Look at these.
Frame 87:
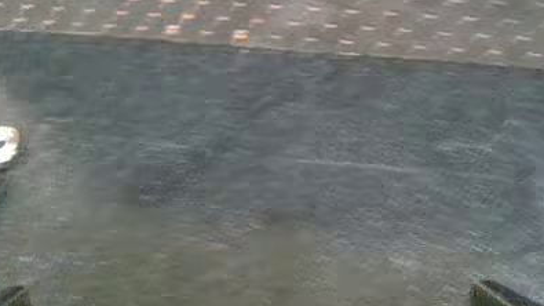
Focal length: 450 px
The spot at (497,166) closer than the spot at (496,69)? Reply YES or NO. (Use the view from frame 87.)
YES

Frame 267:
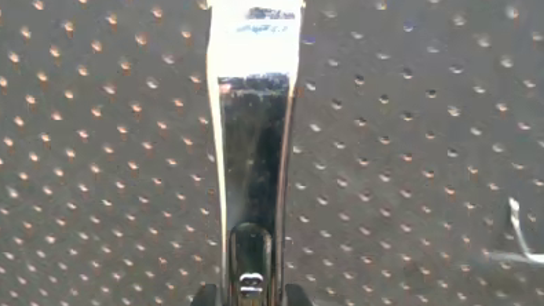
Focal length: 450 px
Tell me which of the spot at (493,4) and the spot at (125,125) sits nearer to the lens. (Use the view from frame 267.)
The spot at (493,4)

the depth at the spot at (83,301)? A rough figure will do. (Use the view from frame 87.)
239 millimeters

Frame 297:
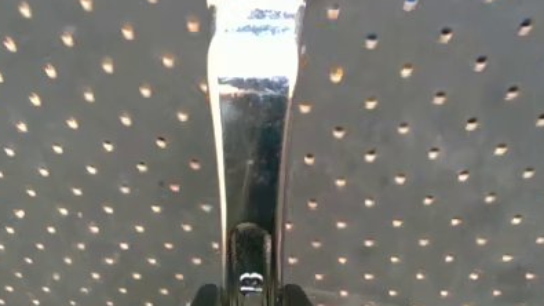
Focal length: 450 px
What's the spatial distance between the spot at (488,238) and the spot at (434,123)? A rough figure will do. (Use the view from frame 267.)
94 millimeters

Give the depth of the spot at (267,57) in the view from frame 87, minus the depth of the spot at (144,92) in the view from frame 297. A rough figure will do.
157 millimeters

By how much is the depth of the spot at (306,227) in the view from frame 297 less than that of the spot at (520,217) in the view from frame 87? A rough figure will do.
47 millimeters

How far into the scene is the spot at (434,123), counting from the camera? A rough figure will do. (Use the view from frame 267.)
263 millimeters

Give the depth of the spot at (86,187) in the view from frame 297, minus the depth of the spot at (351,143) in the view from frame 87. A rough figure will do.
-81 millimeters

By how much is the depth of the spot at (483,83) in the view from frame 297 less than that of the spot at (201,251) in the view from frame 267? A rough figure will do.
141 millimeters

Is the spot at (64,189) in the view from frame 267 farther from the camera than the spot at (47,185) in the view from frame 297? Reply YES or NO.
YES

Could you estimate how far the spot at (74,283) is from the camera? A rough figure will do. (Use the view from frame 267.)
332 millimeters

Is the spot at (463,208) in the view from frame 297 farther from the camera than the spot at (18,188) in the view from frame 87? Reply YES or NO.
NO

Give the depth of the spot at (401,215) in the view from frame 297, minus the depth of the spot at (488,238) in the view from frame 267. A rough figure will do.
-87 millimeters

